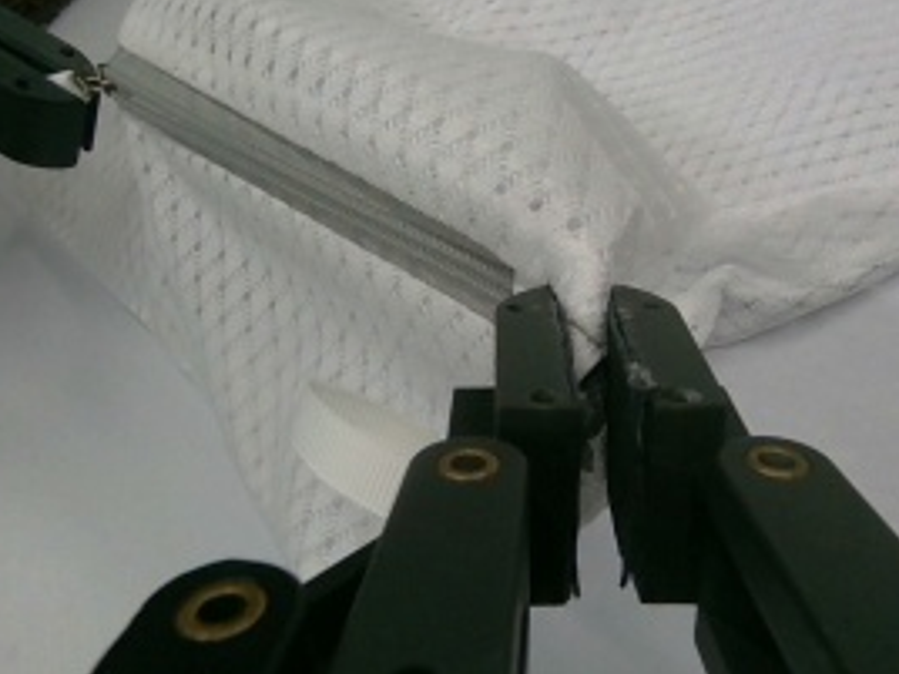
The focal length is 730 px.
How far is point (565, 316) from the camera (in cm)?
11.2
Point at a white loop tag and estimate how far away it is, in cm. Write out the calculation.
Position in the image: (357, 437)
Edge pixels: (339, 490), (374, 406)
Span in the image = √((374 - 339)² + (490 - 406)²) = 91 px
Real span ≈ 1.9 cm
Depth = focal length × real span / span in the image = 730 × 1.9 / 91 = 15.2 cm
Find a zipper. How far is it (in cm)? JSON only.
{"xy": [316, 186], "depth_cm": 15.5}
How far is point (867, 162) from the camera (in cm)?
18.3
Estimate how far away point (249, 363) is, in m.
0.18
